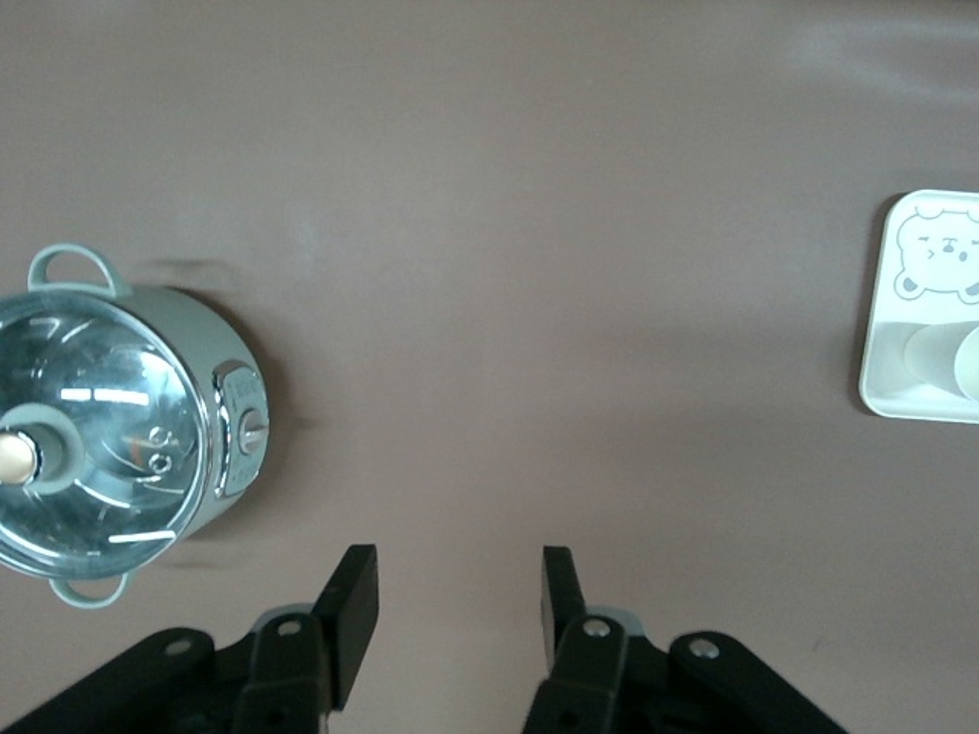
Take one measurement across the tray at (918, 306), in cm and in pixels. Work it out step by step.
Real size ≈ 22.2 cm
Opposite edges: (919, 191), (919, 418)
Size in the image = 418 - 191 = 227 px
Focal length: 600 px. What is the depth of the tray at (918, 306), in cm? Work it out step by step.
Depth = focal length × real size / size in the image = 600 × 22.2 / 227 = 58.7 cm
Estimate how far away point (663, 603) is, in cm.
62.9
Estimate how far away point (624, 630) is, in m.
0.116
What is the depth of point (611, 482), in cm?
61.3
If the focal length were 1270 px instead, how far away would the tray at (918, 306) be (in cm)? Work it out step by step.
Depth = focal length × real size / size in the image = 1270 × 22.2 / 227 = 124.2 cm
